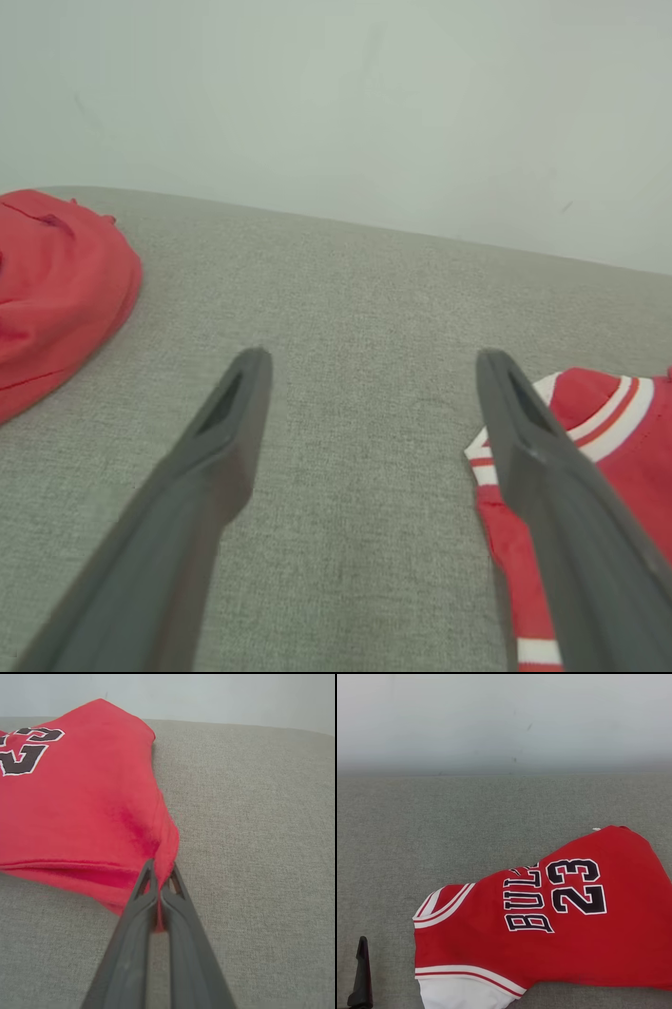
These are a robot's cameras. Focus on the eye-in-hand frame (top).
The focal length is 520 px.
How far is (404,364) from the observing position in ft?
0.905

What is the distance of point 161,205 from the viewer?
44.3 cm

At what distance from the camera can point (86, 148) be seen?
24.41 inches

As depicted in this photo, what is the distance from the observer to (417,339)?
296 millimetres

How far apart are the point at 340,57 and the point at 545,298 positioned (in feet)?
1.202

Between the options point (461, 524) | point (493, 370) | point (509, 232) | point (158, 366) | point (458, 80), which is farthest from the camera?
point (509, 232)

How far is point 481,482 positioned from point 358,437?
57mm

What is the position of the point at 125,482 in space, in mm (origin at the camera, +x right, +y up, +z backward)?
(-83, -58, -202)

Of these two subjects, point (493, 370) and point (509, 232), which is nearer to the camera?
point (493, 370)

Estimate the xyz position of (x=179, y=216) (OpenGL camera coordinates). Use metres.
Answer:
(-0.126, 0.097, -0.418)

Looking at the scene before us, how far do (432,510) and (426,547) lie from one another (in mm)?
16

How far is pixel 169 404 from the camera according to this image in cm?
23.6

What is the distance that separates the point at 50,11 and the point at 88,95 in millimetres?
86

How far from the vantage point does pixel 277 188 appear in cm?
63.2

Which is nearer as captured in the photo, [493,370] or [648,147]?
[493,370]

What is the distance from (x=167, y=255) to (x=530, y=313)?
25.0 cm

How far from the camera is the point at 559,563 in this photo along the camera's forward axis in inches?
2.69

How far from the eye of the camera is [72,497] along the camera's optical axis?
0.195 m

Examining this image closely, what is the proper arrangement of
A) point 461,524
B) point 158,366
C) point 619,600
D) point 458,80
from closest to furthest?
point 619,600, point 461,524, point 158,366, point 458,80

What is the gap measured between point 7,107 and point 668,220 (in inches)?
32.02

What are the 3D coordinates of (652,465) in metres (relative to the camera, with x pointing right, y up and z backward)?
(0.130, -0.053, -0.200)

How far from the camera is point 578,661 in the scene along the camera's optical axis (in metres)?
0.061

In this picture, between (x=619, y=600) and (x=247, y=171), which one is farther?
(x=247, y=171)
